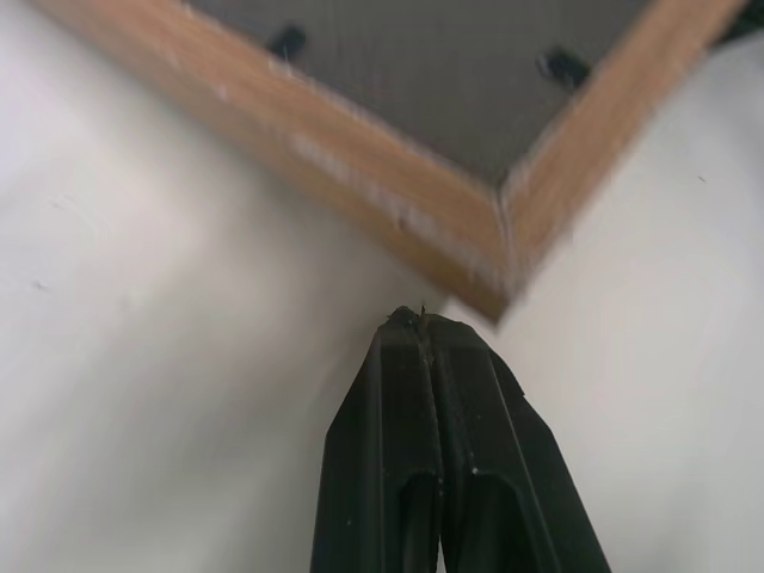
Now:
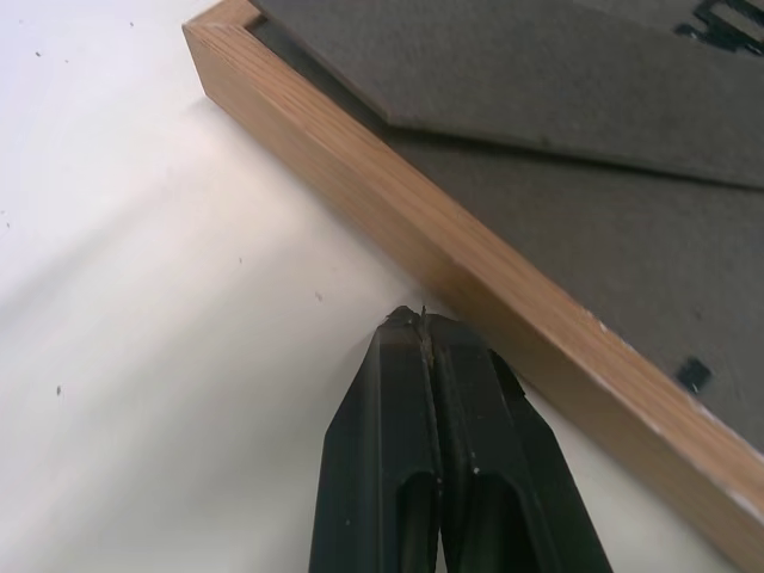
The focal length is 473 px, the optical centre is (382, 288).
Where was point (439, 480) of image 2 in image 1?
on the gripper
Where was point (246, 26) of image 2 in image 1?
out of view
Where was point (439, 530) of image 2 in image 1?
on the gripper
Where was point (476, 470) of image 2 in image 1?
on the gripper
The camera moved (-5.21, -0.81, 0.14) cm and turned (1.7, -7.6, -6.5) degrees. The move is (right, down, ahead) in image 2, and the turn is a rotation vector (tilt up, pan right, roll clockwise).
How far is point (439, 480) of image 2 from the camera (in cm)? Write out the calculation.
Same point in image 1: it moves with the camera, so can't triangulate
Depth ≈ 5.9 cm
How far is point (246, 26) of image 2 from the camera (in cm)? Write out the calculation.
Same point in image 1: out of view, so can't triangulate
Depth ≈ 9.8 cm
